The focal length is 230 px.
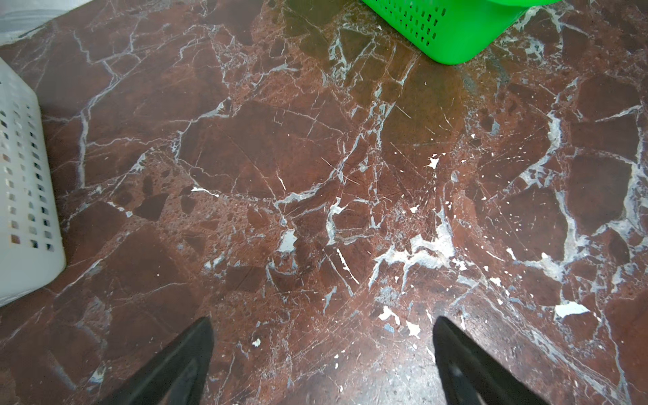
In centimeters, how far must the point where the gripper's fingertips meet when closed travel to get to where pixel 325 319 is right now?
10.2

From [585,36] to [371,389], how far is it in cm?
42.3

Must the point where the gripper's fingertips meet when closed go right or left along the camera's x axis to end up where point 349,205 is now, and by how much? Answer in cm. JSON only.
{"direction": "right", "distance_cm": 2.5}

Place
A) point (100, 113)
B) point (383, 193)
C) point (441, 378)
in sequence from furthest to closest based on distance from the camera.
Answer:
point (100, 113) → point (383, 193) → point (441, 378)

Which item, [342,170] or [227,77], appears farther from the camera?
[227,77]

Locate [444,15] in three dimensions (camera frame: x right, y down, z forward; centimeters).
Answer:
(10.7, -15.3, 20.0)

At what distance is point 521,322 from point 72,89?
0.48m

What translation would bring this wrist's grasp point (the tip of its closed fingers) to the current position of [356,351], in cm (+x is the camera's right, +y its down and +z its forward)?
(2.8, 6.1, 8.8)

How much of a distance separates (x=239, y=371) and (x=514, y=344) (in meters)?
0.22

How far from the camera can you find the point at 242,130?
0.762 feet

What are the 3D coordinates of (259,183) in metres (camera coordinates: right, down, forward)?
(-0.061, -0.016, 0.218)

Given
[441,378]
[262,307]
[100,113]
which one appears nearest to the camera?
[441,378]

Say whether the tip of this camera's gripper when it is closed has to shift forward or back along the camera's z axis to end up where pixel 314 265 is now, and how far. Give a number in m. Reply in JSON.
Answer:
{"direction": "forward", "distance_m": 0.105}

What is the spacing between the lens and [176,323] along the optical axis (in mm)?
187

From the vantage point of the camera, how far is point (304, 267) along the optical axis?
198 mm

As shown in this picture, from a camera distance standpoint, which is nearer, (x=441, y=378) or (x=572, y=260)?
(x=441, y=378)

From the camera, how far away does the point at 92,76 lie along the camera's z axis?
24.8 centimetres

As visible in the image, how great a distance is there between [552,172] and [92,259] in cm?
43.3

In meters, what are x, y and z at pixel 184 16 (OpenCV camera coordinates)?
(-0.165, -0.205, 0.270)

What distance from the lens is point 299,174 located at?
0.22 metres

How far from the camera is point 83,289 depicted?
0.634 feet

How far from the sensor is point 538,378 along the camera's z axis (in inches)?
6.98

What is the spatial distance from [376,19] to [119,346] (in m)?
0.39

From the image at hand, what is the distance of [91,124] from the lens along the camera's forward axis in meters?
0.23

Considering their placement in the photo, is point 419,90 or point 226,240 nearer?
point 226,240

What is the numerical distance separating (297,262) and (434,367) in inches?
5.23

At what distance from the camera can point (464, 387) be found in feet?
0.26
